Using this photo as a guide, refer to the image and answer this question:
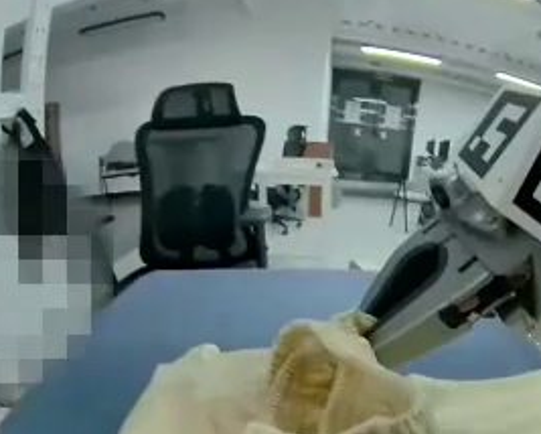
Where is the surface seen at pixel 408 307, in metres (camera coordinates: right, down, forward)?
(0.077, 0.050, 0.159)

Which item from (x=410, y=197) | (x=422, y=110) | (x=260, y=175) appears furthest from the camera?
(x=422, y=110)

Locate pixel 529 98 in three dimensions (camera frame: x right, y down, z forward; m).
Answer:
(0.116, -0.070, 0.118)

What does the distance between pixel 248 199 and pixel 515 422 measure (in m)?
1.207

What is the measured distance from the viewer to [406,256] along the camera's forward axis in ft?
0.662

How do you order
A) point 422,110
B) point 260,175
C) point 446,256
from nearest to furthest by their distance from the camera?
1. point 446,256
2. point 260,175
3. point 422,110

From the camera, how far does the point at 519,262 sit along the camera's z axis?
111 mm

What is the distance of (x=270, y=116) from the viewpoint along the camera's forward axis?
4211mm

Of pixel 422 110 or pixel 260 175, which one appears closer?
pixel 260 175

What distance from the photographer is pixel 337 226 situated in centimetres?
373.0

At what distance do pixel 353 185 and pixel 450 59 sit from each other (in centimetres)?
259.5

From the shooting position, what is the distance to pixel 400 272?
20.1cm

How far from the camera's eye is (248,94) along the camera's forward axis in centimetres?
421.1

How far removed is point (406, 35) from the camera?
168.01 inches

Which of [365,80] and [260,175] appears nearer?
[260,175]

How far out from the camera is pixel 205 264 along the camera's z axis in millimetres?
1347

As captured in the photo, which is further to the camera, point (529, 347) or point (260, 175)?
point (260, 175)

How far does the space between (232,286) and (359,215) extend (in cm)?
392.4

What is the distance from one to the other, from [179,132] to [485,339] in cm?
131.7

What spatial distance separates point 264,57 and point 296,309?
14.172ft

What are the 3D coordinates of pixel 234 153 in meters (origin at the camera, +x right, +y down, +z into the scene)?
(-0.146, -0.248, 1.322)

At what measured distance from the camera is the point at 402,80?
5096mm

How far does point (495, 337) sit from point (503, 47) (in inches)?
202.89
